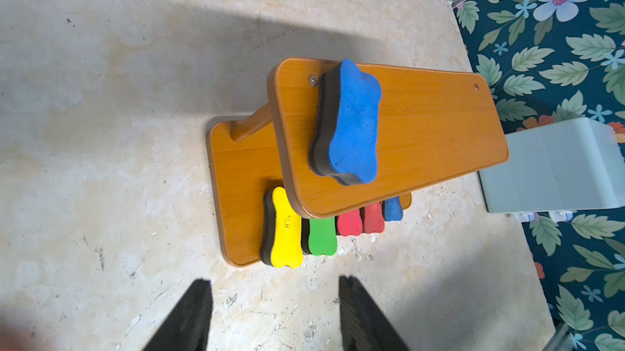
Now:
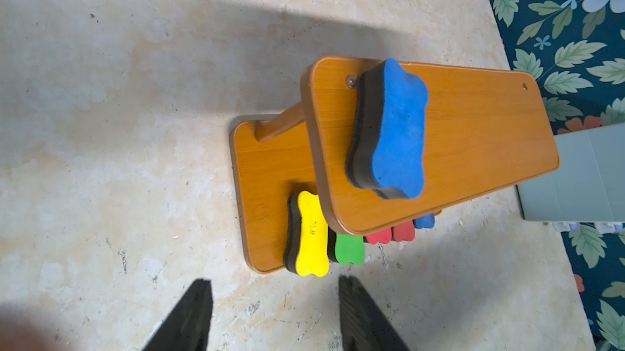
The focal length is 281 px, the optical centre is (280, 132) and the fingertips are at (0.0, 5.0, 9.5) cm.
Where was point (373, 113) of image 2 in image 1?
[331, 107]
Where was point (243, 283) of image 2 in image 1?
[220, 277]
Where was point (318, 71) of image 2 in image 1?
[282, 70]
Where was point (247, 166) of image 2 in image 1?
[223, 164]
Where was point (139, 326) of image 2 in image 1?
[117, 321]
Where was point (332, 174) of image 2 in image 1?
[295, 163]
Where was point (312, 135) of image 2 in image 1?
[277, 128]
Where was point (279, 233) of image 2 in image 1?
[255, 228]
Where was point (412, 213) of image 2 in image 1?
[370, 198]
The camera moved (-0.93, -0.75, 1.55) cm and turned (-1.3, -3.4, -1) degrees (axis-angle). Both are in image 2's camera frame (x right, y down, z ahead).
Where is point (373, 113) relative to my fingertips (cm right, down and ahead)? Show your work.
Match in image 1: (331, 107)
Lens distortion: small
Corrected for the turn = (331, 107) rotated by (1.3, 3.4, 1) degrees = (349, 101)
Disparity in x = 349 - 373 = -24 px
Pixels from centre = 349 - 280 = 69 px
Depth = (focal length · move right - pixels from centre · move ahead) / disparity = (281 · (-0.93) - 69 · 1.55) / (-24) = (-261.33 - 106.95) / (-24) = -368.28 / (-24) = 15.3 cm
Right of the camera = (x - centre x) · depth / focal length = (373 - 280) · 15.3 / 281 = 5.1 cm
Down from the camera = (y - centre y) · depth / focal length = (113 - 132) · 15.3 / 281 = -1.0 cm
From the fingertips = (right, down, depth) - fingertips = (5.1, -1.0, 15.3) - (0.0, 5.0, 9.5) = (5.1, -6.0, 5.8) cm
Between the fingers? no
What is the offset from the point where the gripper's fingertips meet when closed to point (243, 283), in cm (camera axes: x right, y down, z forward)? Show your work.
Match in image 1: (220, 277)
Lens distortion: small
Corrected for the turn = (220, 277) rotated by (1.3, 3.4, 1) degrees = (235, 267)
Disparity in y = 267 - 283 = -16 px
Pixels from centre = 267 - 132 = 135 px
Depth = (focal length · move down - pixels from centre · move ahead) / disparity = (281 · (-0.75) - 135 · 1.55) / (-16) = (-210.75 - 209.25) / (-16) = -420 / (-16) = 26.2 cm
Right of the camera ≈ -3.5 cm
Down from the camera ≈ 13.2 cm
From the fingertips = (right, down, depth) - fingertips = (-3.5, 13.2, 26.2) - (0.0, 5.0, 9.5) = (-3.5, 8.2, 16.7) cm
Between the fingers? no
